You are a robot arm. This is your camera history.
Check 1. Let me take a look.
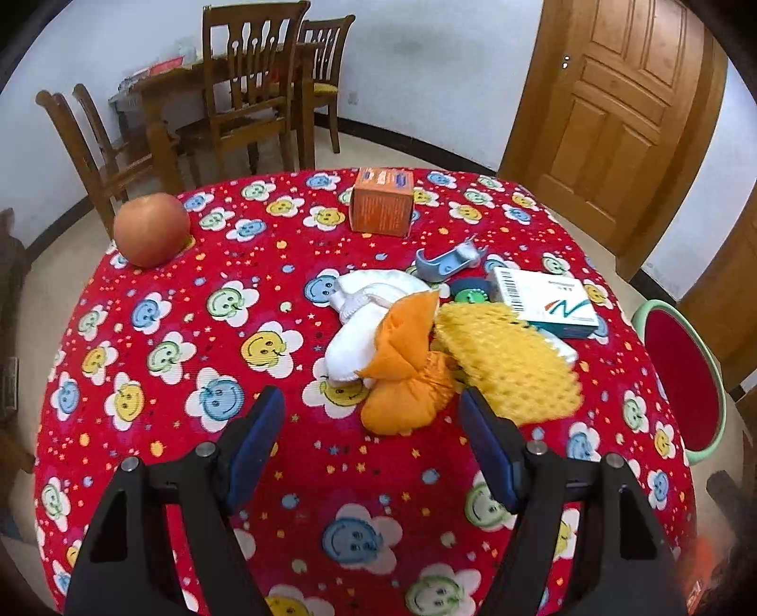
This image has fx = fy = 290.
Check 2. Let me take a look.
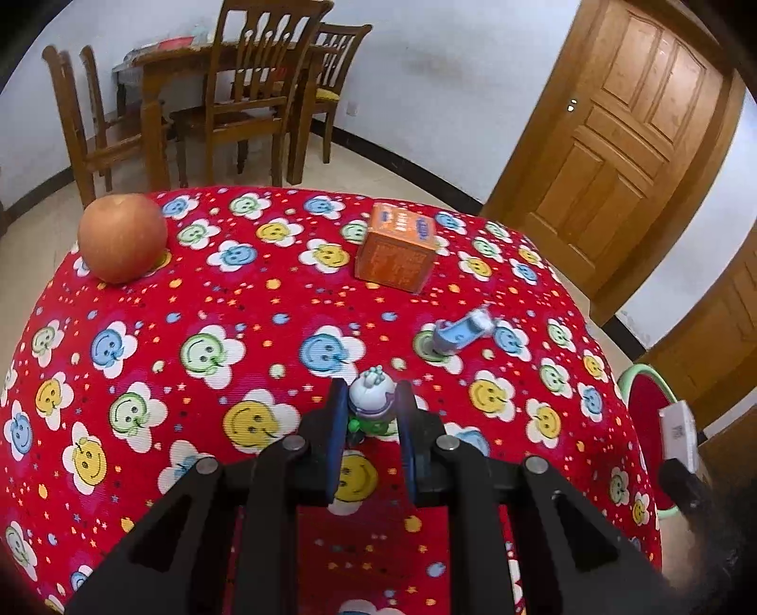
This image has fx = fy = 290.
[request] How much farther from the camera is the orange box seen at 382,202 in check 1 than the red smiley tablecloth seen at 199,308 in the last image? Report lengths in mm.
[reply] 55mm.
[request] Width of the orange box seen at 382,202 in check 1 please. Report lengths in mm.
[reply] ~49mm.
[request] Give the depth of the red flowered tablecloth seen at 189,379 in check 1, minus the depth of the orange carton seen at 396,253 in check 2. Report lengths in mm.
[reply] -46mm.
